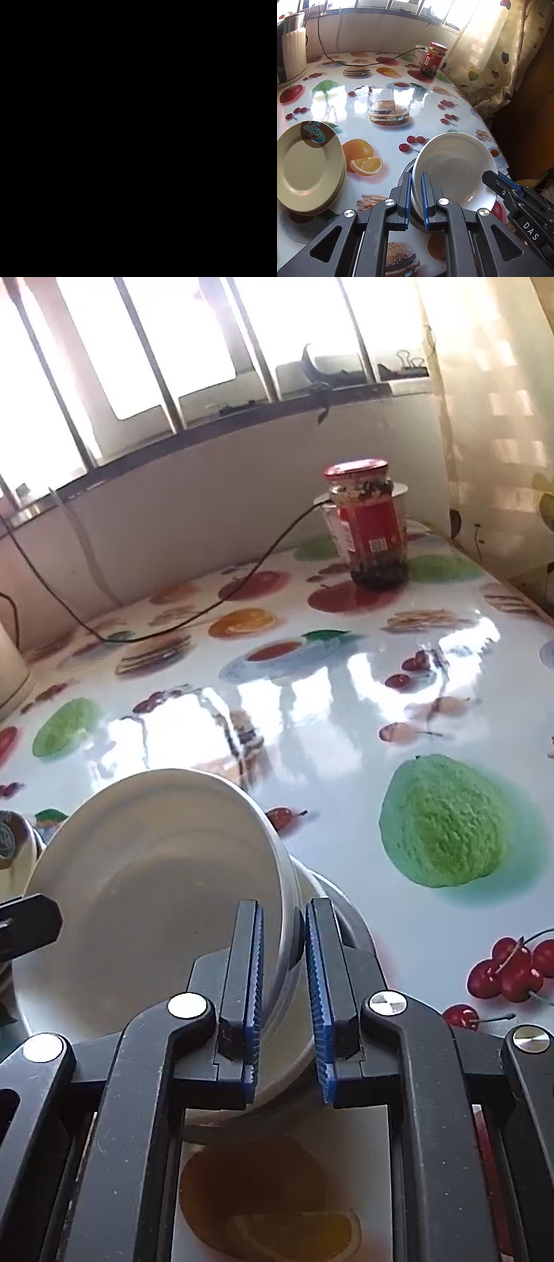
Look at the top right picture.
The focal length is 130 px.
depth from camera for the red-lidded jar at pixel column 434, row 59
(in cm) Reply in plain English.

From where the picture was taken, the red-lidded jar at pixel column 434, row 59 is about 40.2 cm away.

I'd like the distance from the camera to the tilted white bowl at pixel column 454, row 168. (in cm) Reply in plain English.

The scene depth at the tilted white bowl at pixel column 454, row 168 is 15.8 cm.

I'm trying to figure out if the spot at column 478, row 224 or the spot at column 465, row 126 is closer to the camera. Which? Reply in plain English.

In the depth comparison of the spot at column 478, row 224 and the spot at column 465, row 126, the closer one is the spot at column 478, row 224.

